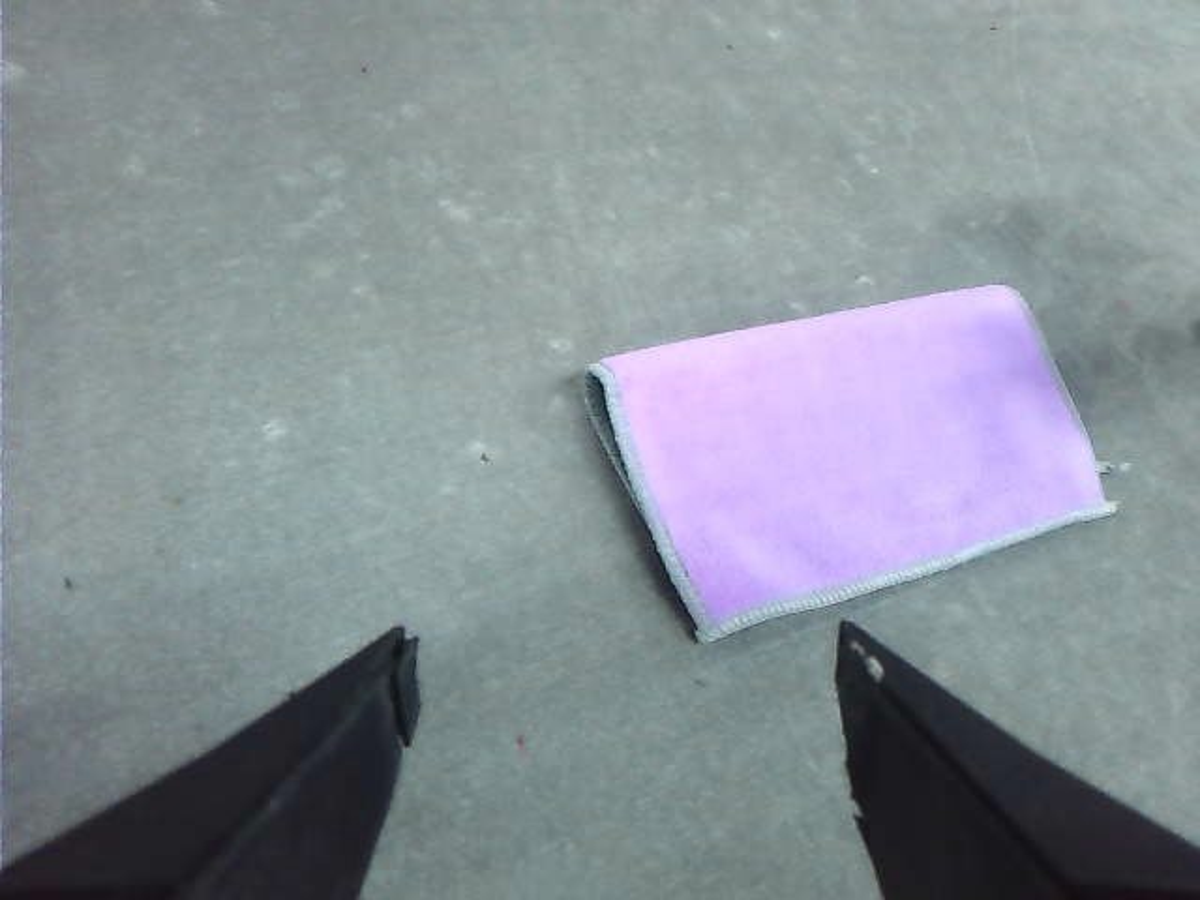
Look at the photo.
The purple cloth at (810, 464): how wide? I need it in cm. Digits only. 12.9
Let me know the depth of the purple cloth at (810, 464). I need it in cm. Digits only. 37.2
